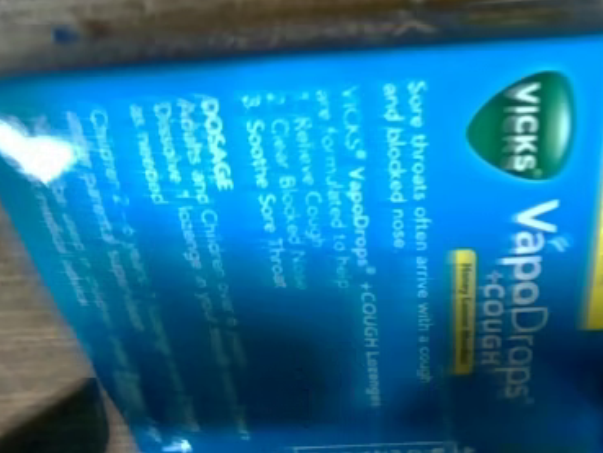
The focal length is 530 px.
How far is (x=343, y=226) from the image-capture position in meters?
0.061

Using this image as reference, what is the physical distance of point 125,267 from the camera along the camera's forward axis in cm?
6.7

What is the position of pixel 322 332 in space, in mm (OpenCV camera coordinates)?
(3, 14, 69)

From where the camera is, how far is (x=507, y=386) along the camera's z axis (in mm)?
71

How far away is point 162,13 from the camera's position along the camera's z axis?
7.7 centimetres

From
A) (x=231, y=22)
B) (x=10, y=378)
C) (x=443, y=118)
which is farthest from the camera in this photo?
(x=10, y=378)

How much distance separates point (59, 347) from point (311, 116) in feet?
0.285

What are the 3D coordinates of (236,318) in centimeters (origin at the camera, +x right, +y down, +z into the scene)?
(-0.8, 1.2, 6.9)

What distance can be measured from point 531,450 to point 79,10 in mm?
92

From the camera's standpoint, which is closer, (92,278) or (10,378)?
(92,278)

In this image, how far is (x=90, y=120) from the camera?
5.8cm

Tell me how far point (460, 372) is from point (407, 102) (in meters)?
0.039

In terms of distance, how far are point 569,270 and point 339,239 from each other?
0.028 metres

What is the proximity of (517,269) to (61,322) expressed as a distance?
0.295ft

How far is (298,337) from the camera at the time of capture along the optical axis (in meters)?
0.070

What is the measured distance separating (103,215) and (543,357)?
5.8cm

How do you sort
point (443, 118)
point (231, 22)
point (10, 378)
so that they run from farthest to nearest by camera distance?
point (10, 378), point (231, 22), point (443, 118)

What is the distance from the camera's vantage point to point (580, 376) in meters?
0.069

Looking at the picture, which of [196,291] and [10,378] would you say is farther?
[10,378]

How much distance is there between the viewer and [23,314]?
0.111 meters

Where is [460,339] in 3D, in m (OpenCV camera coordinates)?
(0.021, 0.015, 0.068)

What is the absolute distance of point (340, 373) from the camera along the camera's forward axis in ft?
0.238
